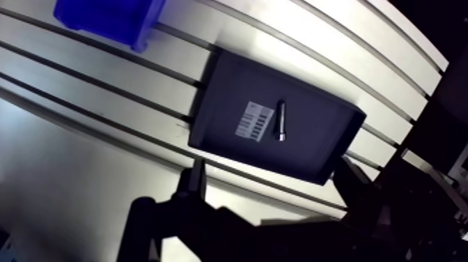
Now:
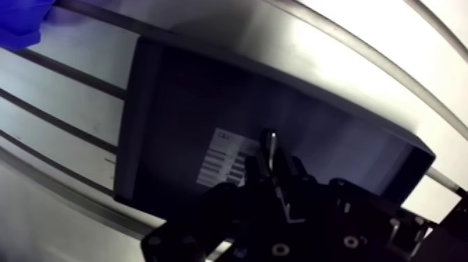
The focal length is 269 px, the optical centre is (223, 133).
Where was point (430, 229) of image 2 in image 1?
[378, 171]
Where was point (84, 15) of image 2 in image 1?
[175, 36]
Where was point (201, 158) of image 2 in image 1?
[239, 118]
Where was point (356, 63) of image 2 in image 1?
[320, 68]
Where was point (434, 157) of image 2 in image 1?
[365, 115]
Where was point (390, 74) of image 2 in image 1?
[338, 73]
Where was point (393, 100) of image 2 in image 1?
[340, 86]
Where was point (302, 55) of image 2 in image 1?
[293, 64]
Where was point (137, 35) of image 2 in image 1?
[208, 51]
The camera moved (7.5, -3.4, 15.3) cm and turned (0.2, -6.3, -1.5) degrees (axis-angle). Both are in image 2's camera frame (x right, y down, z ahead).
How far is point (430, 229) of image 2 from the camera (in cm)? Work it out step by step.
Match in image 1: (378, 171)
Lens distortion: too large to triangulate
Estimated depth ≈ 22.1 cm
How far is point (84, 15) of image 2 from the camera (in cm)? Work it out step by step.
Match in image 1: (175, 36)
Lens distortion: too large to triangulate
Estimated depth ≈ 15.4 cm
